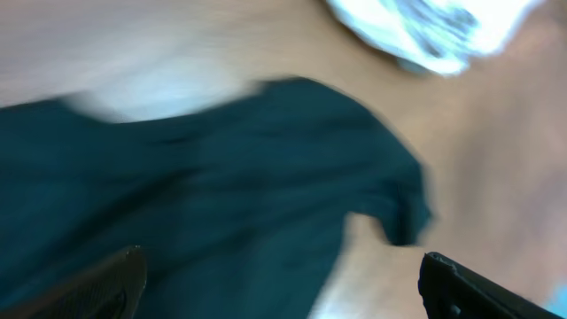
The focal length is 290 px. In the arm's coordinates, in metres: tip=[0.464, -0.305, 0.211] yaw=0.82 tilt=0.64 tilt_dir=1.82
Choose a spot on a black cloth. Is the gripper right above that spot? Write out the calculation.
Black cloth: pixel (225, 186)
Where the gripper would land: (204, 206)
Error right in the image ≈ 0.020 m
Error up in the image ≈ 0.020 m
Image right, in the arm's axes = (cos(yaw), sin(yaw)) = (cos(0.82), sin(0.82)) = (0.682, 0.731)
Image up, in the arm's axes = (-sin(yaw), cos(yaw)) = (-0.731, 0.682)
Move = error right × image right + error up × image up = 0.020 × (0.682, 0.731) + 0.020 × (-0.731, 0.682) = (-0.001, 0.028) m
Goal = tip + move = (0.464, -0.305) + (-0.001, 0.028) = (0.463, -0.277) m
Distance to move = √((-0.001)² + 0.028²) = 0.028 m
Lined up (within 0.02 m)? 0.028 ≥ 0.02, so no
